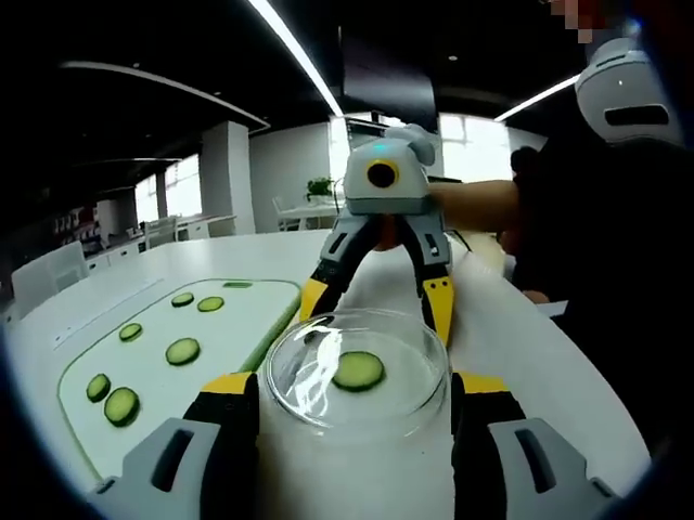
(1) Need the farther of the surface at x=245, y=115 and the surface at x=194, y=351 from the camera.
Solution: the surface at x=245, y=115
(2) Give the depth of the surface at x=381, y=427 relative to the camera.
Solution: approximately 0.3 ft
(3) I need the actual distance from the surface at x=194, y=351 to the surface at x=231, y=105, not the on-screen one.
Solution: approximately 13.7 ft
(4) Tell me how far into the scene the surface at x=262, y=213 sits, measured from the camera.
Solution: approximately 15.8 ft
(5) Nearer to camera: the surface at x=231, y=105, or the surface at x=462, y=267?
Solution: the surface at x=462, y=267
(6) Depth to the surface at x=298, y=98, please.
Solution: approximately 10.9 ft
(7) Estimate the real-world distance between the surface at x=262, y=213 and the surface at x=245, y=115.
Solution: approximately 7.4 ft
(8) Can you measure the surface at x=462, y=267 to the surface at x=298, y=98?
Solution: approximately 14.6 ft
